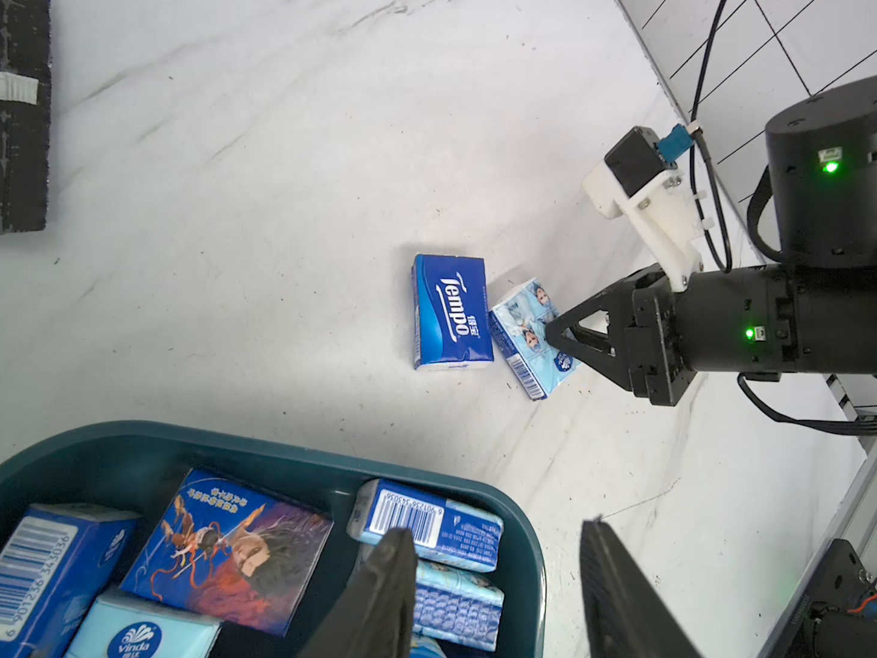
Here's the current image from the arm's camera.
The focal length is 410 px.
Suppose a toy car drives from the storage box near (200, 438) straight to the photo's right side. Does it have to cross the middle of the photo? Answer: Yes.
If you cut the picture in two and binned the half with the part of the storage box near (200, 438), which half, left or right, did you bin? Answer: Left.
